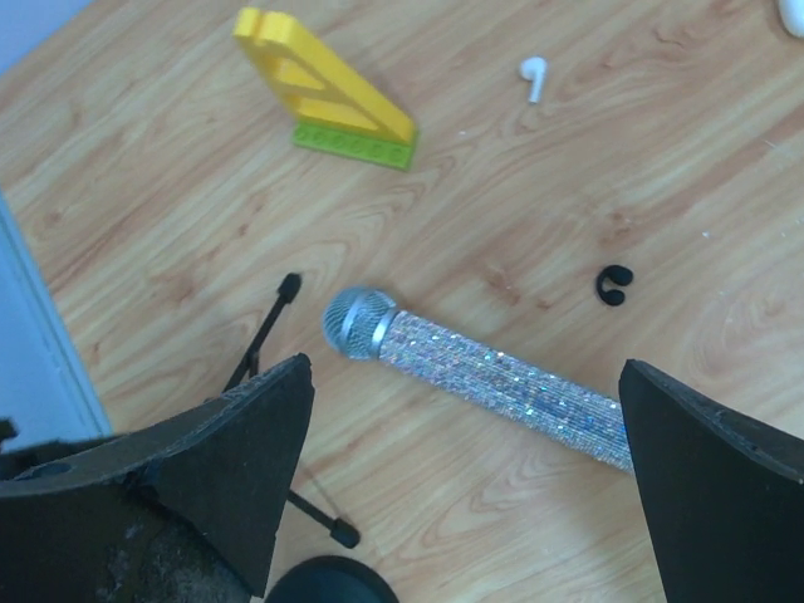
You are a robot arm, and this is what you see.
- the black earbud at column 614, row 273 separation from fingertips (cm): 23
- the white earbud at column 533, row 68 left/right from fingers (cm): 4 right
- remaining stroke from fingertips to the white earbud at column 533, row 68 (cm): 29
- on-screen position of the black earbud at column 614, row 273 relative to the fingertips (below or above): above
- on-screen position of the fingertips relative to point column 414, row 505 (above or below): above
